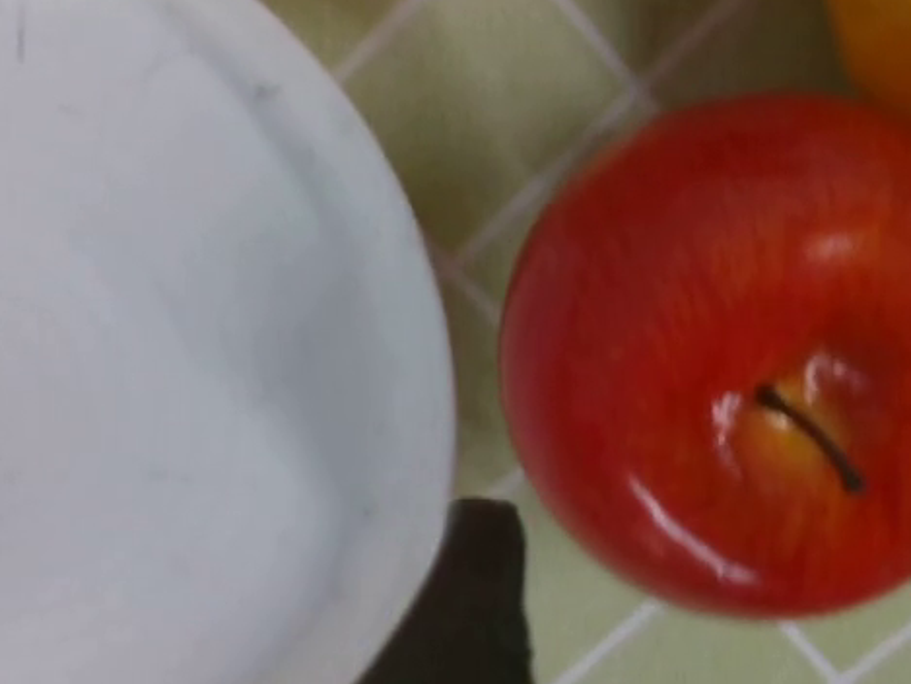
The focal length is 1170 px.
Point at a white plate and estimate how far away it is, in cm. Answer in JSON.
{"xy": [138, 424], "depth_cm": 23.0}
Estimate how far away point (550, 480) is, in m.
0.181
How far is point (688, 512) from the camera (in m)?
0.170
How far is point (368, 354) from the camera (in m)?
0.223
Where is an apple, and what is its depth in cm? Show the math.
Position in the image: (768, 329)
Edge pixels: (766, 96), (766, 616)
Span in pixels = 616 − 96 = 520 px
True span ≈ 7.7 cm
Distance from the camera = focal length × true span ÷ span in pixels = 1170 × 7.7 ÷ 520 = 17.3 cm
